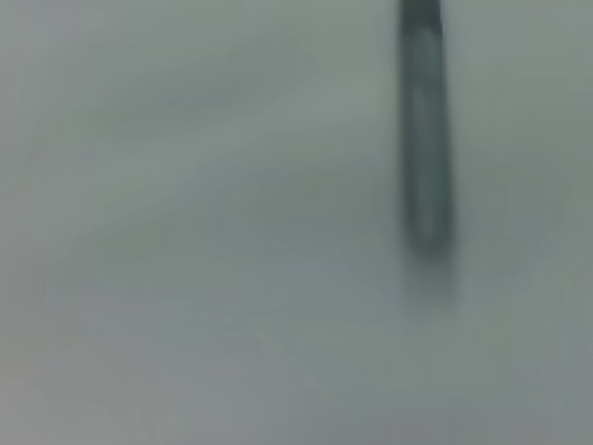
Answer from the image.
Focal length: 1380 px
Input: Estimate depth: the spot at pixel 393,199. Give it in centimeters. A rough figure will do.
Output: approximately 40 centimeters
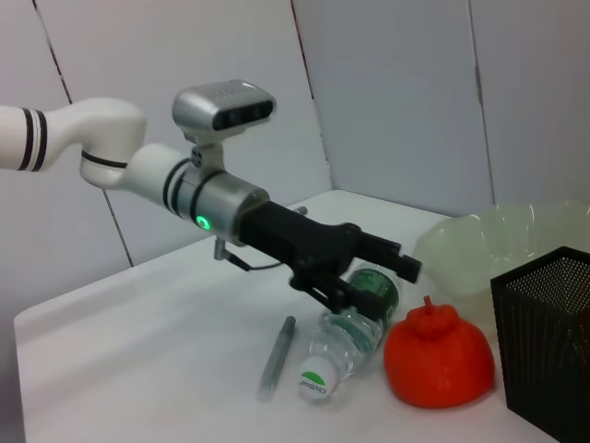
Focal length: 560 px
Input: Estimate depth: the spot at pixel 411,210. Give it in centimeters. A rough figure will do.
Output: approximately 88 centimeters
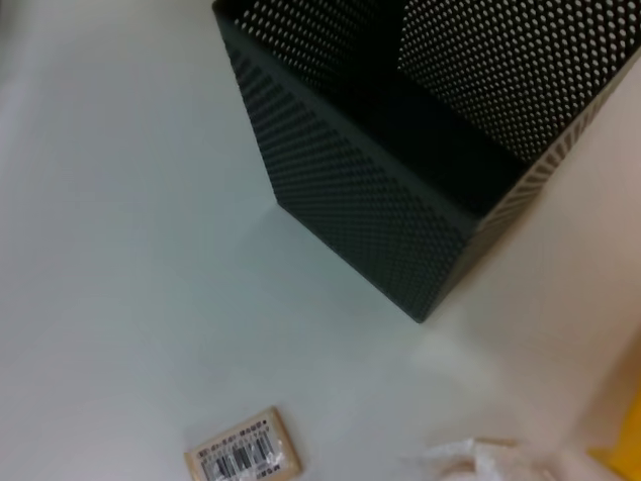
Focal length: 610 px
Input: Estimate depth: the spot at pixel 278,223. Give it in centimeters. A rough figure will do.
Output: approximately 23 centimeters
